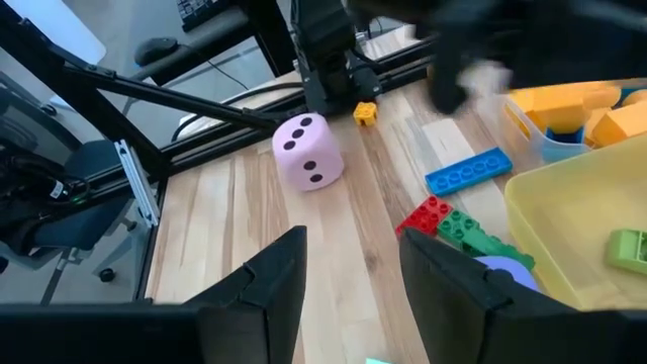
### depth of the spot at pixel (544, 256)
0.271 m

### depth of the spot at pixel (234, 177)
0.555 m

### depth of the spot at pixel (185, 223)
0.526 m

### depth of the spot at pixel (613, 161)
0.313 m

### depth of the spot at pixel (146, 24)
0.965 m

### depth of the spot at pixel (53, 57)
0.429 m

